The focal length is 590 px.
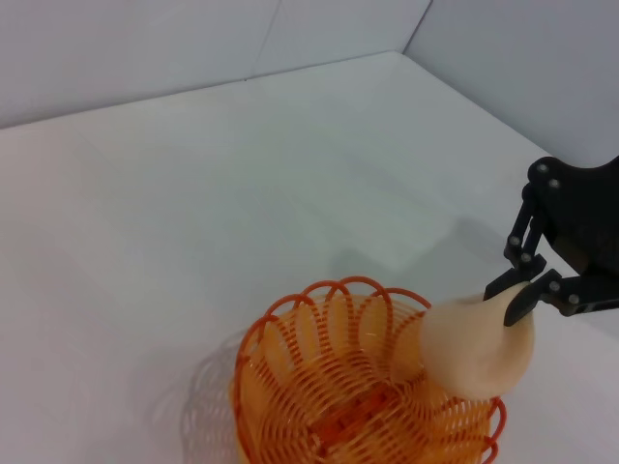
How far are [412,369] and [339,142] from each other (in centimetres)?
28.6

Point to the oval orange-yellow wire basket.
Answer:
[358, 407]

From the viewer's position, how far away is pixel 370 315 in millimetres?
392

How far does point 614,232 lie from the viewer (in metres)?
0.275

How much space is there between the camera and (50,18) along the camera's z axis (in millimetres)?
387

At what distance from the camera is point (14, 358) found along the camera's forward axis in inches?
11.55

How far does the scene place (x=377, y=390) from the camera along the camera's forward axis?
1.195 feet

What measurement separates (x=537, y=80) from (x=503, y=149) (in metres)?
0.116

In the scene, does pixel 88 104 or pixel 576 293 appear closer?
pixel 576 293

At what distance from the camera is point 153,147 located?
46.6 cm

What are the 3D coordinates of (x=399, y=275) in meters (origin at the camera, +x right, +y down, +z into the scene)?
(0.078, 0.033, 0.475)

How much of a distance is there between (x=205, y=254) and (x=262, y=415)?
0.126 metres

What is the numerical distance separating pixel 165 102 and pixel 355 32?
0.314 meters

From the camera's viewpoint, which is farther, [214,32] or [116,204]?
[214,32]

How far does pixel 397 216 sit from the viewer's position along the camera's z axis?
0.542 m

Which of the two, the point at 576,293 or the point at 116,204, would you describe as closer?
the point at 576,293

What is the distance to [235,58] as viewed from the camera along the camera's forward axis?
57.5 centimetres

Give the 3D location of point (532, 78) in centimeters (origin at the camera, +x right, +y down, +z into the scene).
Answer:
(31.2, -21.3, 81.0)
